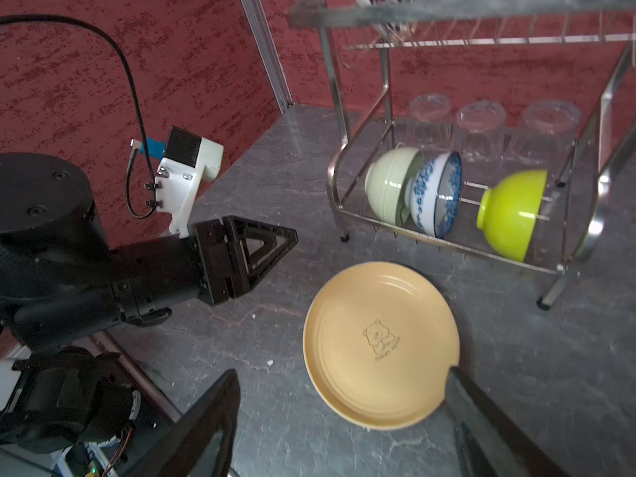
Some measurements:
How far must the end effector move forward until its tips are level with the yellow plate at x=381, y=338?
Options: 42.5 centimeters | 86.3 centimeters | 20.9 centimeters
20.9 centimeters
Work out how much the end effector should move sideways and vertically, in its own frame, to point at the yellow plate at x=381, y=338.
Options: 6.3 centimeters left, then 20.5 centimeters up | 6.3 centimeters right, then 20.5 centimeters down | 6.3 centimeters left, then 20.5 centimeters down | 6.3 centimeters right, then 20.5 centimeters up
6.3 centimeters right, then 20.5 centimeters down
